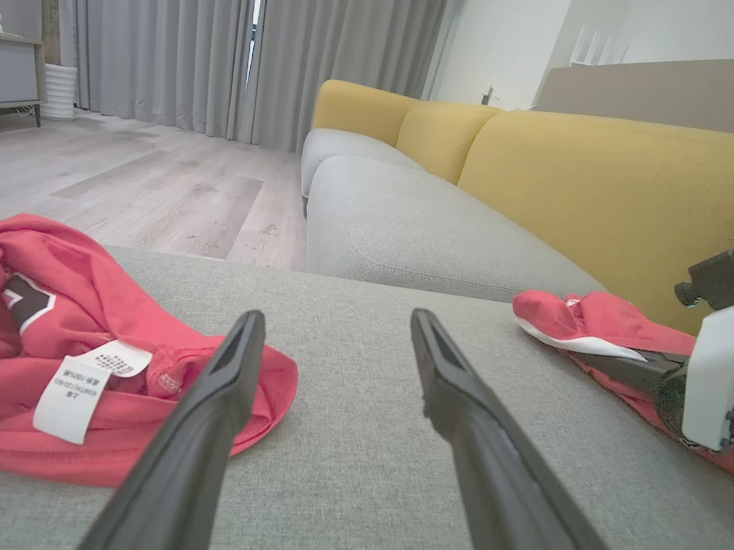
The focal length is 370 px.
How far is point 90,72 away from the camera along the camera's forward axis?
288.2cm

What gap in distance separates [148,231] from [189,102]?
2.448 m

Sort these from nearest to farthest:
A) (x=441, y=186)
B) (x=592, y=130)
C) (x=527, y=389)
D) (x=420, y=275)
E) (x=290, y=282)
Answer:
(x=527, y=389) < (x=290, y=282) < (x=420, y=275) < (x=592, y=130) < (x=441, y=186)

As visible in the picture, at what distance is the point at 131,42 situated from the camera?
287.9cm

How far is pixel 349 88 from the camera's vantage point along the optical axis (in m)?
2.576

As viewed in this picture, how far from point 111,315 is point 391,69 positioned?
11.885 ft

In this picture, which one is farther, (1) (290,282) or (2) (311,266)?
(2) (311,266)

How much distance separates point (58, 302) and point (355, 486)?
18.1cm

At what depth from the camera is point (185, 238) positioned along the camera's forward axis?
1271 millimetres

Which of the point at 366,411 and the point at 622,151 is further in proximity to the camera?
the point at 622,151

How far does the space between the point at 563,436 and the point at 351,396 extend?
0.148 m

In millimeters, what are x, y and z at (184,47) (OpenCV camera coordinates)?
(-1486, -1865, 2974)

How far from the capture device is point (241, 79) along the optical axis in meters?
3.148

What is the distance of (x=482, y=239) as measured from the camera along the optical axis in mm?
767

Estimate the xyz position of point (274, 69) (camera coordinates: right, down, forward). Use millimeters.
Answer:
(-780, -1747, 3167)

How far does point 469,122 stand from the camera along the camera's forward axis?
1676 mm

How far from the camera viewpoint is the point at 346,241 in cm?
69.0
